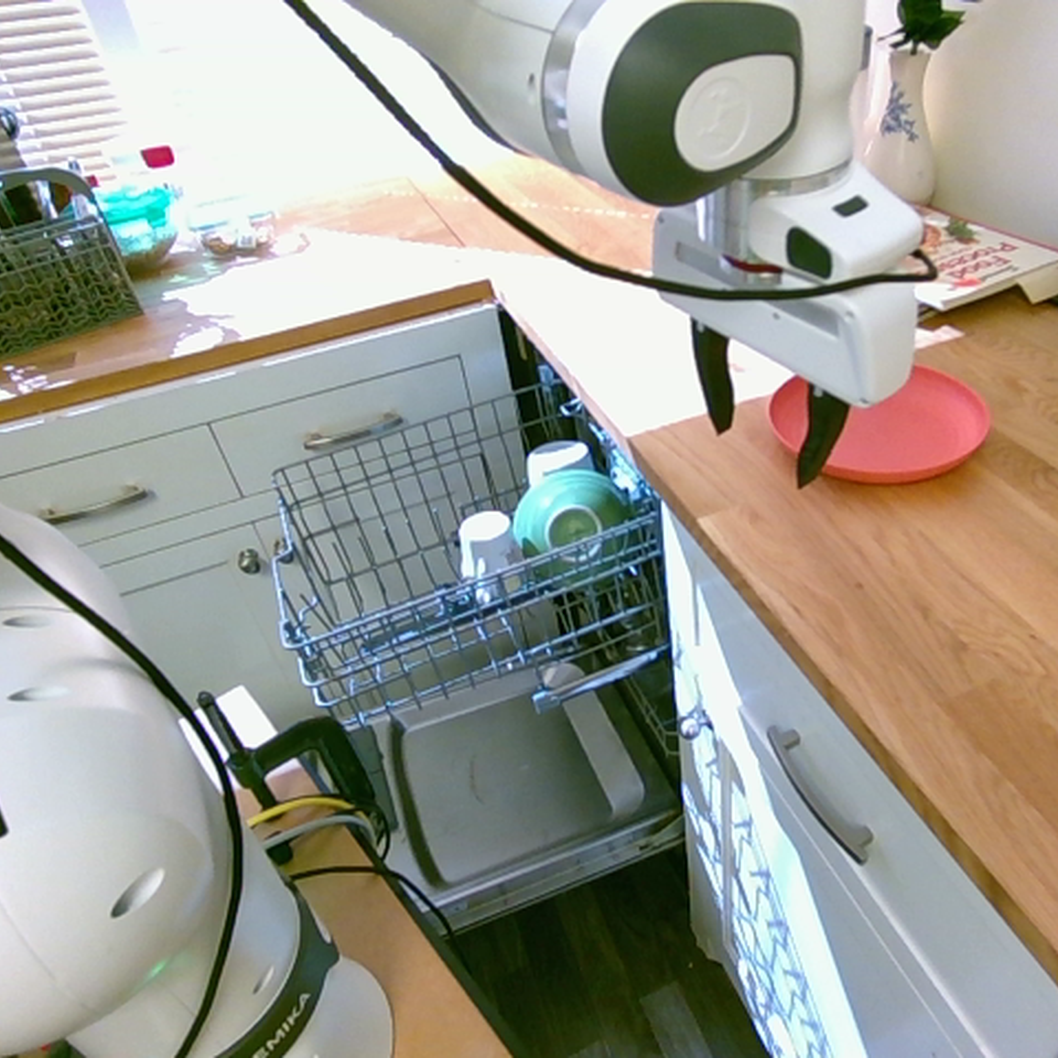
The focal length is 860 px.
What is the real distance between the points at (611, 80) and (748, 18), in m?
0.065
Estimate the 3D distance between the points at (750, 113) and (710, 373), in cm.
25.1
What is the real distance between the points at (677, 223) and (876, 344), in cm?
16.8
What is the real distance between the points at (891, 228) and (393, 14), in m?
0.266
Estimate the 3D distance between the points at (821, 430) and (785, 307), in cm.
8.7
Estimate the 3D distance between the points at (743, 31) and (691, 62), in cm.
2.9
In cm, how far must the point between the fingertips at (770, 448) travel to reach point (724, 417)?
4.3
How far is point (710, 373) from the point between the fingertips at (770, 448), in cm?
7.1
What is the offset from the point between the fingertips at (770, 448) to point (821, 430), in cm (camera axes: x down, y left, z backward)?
-0.5, -2.1, 7.4
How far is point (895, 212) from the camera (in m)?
0.461
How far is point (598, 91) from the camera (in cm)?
37.2
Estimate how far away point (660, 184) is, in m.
0.393
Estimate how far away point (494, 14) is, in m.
0.417
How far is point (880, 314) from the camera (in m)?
0.466
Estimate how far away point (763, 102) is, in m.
0.388
